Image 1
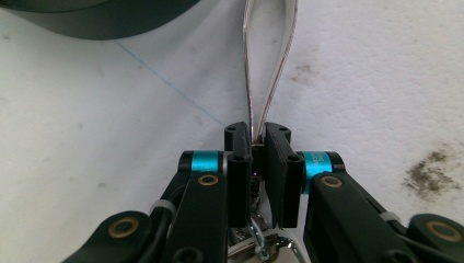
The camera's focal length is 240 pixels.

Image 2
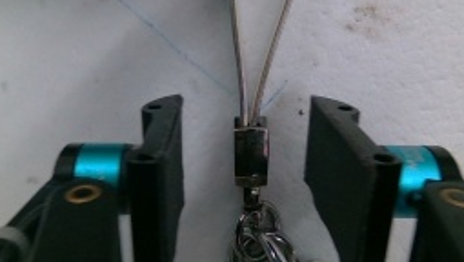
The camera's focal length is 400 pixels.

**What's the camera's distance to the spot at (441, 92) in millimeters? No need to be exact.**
117

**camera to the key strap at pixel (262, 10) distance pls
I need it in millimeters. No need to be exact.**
117

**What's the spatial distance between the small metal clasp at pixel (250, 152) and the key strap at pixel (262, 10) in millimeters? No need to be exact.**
43

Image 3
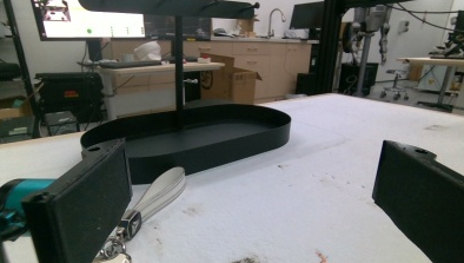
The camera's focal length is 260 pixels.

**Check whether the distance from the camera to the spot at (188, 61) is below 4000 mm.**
yep

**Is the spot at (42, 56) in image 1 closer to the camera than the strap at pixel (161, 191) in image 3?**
yep

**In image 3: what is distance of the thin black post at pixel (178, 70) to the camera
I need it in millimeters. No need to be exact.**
379

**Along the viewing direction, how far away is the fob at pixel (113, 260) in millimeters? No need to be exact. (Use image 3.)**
163

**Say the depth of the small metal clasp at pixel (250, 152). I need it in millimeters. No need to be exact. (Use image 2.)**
104

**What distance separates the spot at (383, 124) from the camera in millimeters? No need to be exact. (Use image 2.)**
117

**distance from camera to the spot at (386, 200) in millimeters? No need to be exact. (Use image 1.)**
109

